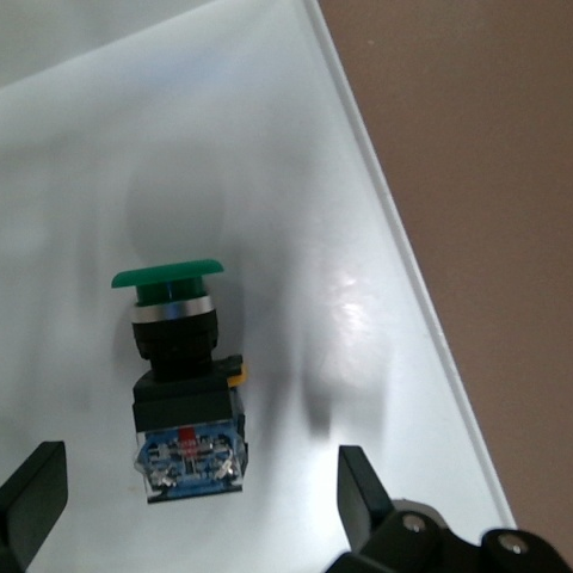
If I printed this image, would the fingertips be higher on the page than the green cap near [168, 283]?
no
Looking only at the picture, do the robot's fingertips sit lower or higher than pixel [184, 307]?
lower
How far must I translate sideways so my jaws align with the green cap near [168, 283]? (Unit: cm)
1.1 to the left
